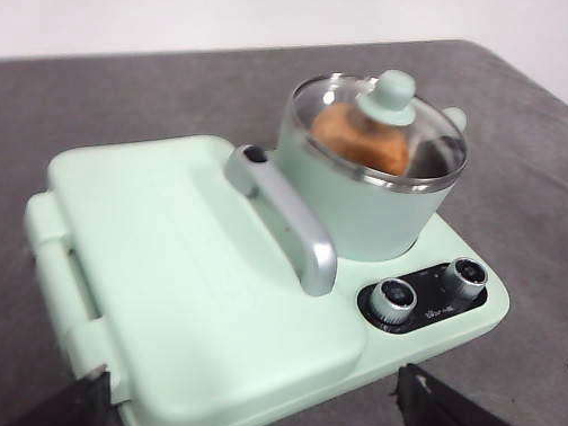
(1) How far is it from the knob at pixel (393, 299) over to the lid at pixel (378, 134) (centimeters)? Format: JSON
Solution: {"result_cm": 13.8}
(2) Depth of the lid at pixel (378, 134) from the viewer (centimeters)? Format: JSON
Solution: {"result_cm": 42.6}
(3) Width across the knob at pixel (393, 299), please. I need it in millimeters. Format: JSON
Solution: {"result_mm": 33}
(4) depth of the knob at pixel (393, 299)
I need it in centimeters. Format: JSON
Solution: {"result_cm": 39.8}
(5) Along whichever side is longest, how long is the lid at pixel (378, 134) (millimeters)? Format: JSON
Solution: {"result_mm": 151}
